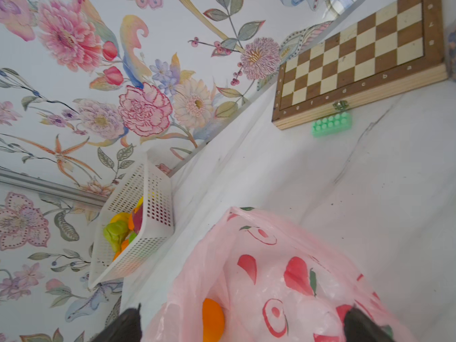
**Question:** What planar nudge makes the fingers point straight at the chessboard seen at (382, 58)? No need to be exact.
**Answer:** Right 187 mm, up 105 mm

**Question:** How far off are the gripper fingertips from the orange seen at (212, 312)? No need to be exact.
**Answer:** Approx. 335 mm

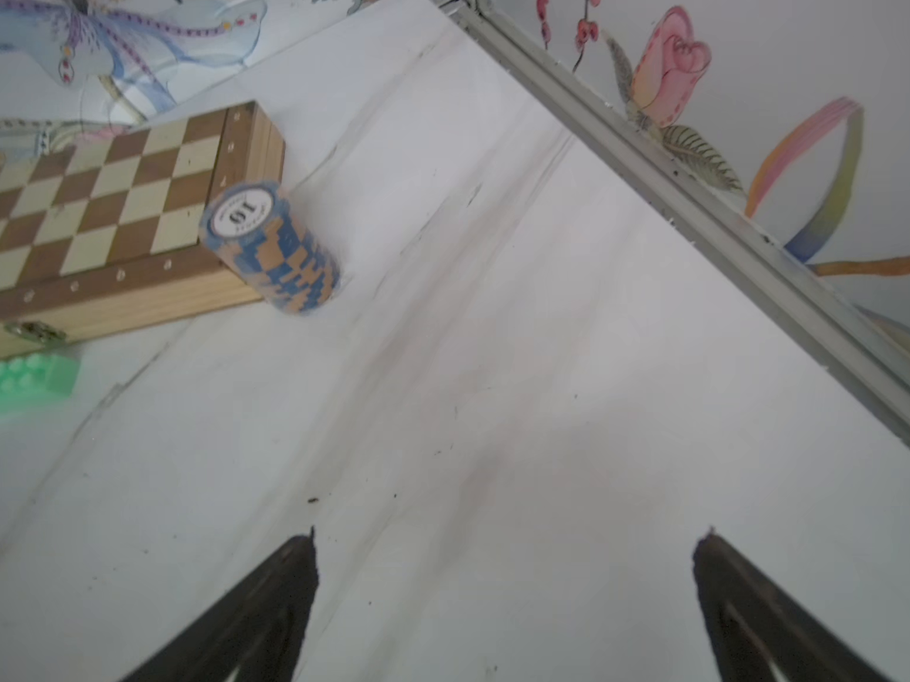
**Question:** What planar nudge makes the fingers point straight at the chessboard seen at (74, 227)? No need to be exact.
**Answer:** Left 238 mm, up 41 mm

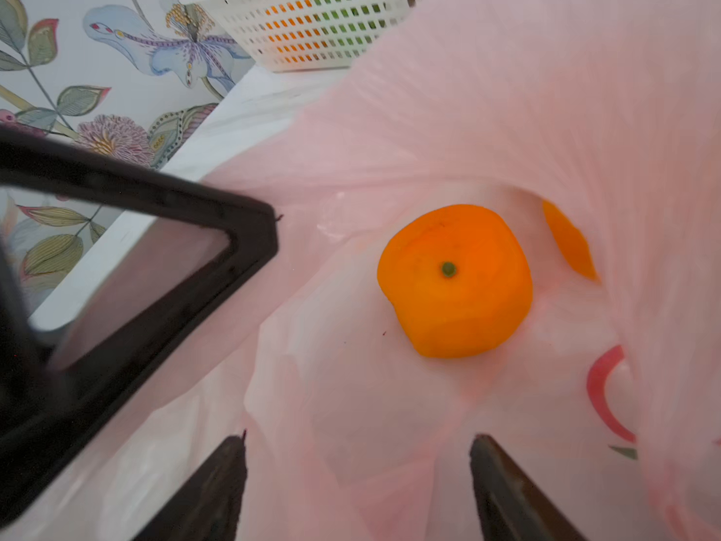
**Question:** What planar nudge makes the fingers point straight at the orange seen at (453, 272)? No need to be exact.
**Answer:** Right 45 mm, up 17 mm

